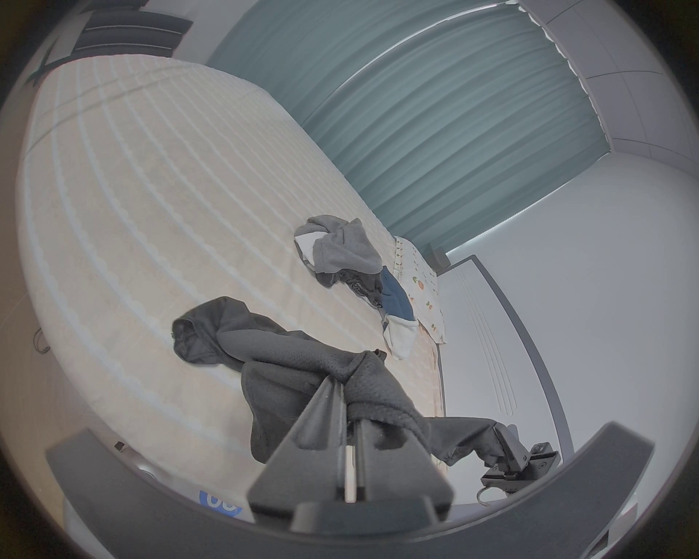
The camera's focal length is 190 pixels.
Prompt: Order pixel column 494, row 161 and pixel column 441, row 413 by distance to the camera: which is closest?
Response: pixel column 441, row 413

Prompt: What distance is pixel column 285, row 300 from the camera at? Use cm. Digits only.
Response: 36.8

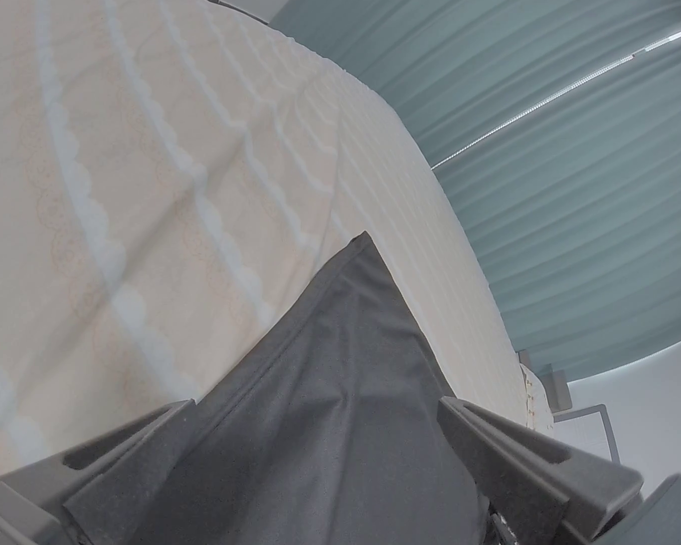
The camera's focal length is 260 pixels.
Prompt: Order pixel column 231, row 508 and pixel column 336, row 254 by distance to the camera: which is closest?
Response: pixel column 231, row 508

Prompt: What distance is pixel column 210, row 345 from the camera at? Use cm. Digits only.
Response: 13.5

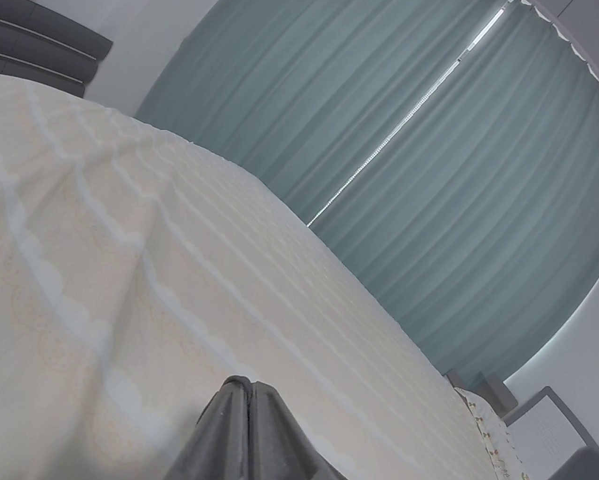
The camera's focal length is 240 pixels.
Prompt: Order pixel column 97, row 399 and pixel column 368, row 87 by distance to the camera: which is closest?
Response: pixel column 97, row 399

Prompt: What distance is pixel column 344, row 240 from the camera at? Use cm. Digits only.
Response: 141.3

